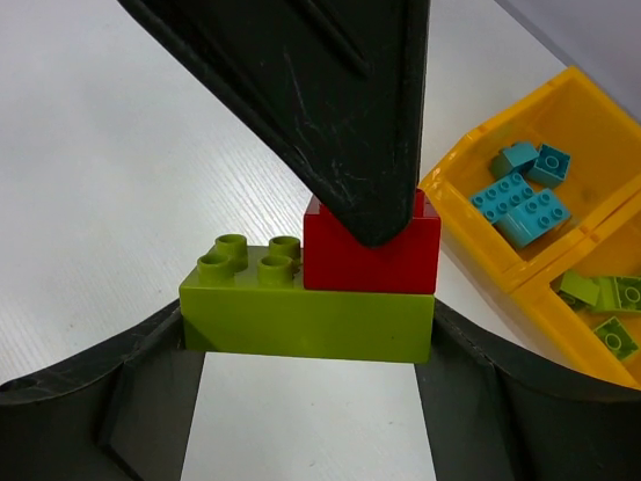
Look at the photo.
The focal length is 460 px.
Query: Tell me the distance from the viewpoint to the surface at (245, 143). Tell me briefly.
Result: Estimated at 0.441 m.
Query: Give me the depth of the surface at (570, 361). Tell me briefly.
Result: Roughly 0.365 m.
Query: Along the viewing direction, how far away is the surface at (246, 118)? Answer in a sentence.
Result: The camera is 0.089 m from the surface at (246, 118).
Query: The surface at (569, 219): more than 0.2 m from the lens or not? (yes/no)
Result: yes
Query: In this picture, how far from the camera is the surface at (233, 109)? Tell me briefly.
Result: Close to 0.088 m.
